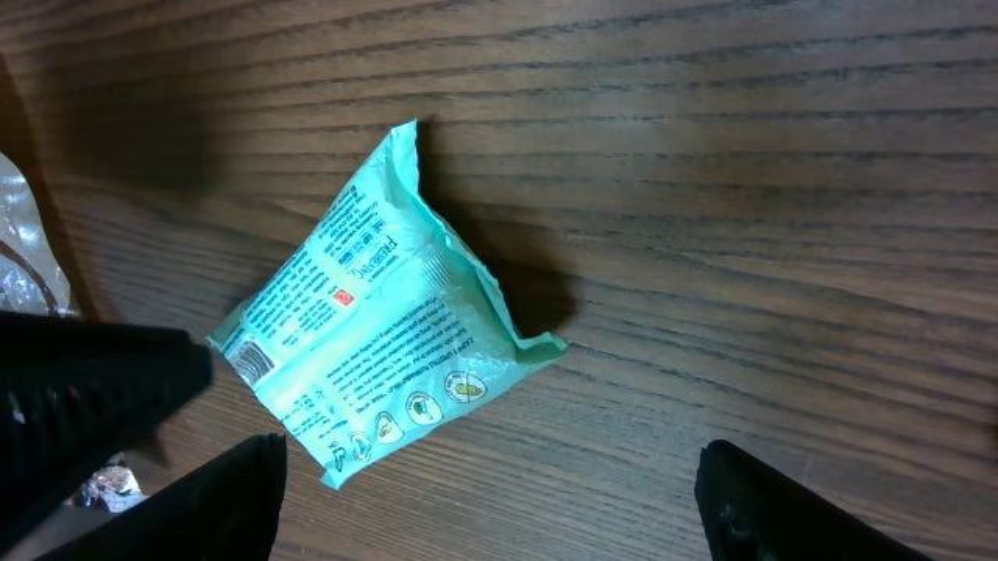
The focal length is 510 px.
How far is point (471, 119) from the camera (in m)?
0.142
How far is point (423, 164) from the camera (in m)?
0.152
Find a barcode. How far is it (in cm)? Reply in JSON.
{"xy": [251, 360], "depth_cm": 17.9}
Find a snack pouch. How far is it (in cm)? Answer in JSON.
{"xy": [371, 345], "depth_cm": 15.6}
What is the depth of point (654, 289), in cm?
14.2
